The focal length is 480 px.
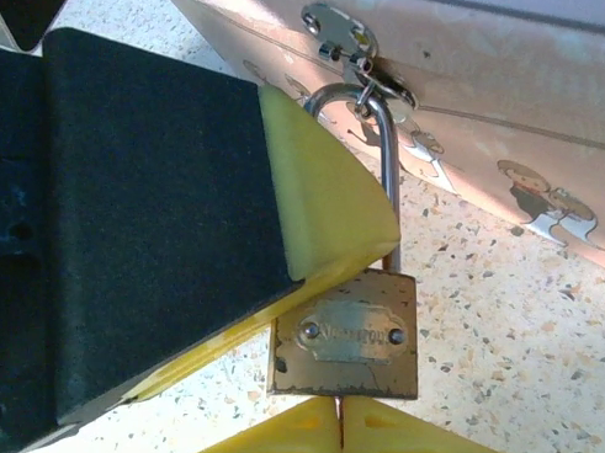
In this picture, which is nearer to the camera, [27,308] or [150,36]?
[27,308]

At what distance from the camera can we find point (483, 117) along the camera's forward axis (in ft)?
0.324

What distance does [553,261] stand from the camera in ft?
0.436

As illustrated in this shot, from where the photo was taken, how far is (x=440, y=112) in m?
0.111

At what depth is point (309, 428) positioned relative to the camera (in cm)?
7.6

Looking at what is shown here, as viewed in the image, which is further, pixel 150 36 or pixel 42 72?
pixel 150 36

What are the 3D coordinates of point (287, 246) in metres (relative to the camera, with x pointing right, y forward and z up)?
(-0.002, 0.074, -0.003)

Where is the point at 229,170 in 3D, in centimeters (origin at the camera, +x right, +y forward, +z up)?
(-1.1, 7.6, 0.9)

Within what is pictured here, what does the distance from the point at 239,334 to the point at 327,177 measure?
0.031m

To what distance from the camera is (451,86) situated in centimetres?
9.6

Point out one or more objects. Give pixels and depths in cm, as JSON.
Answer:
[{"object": "key", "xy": [339, 410], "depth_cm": 8.3}, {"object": "small brass padlock", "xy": [346, 337], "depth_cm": 9.1}]

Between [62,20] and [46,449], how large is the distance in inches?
14.20

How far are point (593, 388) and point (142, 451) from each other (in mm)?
152

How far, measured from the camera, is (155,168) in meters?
0.074

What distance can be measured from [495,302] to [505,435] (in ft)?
0.120

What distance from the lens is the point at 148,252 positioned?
0.228 feet

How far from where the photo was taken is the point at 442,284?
14.7 cm
